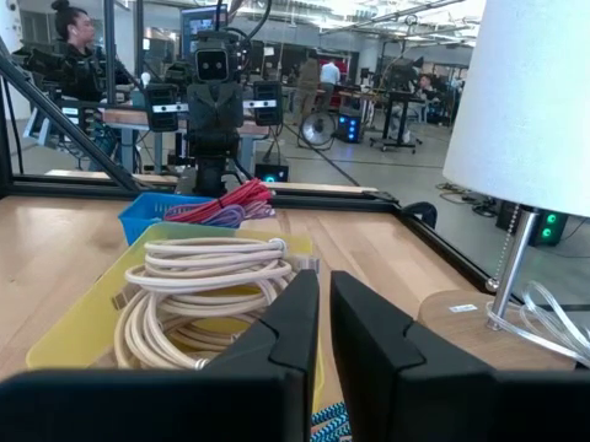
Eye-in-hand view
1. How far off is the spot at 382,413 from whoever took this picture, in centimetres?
6.8 centimetres
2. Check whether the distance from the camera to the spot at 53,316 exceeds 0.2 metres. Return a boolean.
true
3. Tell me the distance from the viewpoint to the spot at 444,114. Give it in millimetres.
4780 millimetres
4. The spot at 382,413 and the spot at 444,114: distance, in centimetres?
519.9 centimetres
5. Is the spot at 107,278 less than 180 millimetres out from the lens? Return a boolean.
false
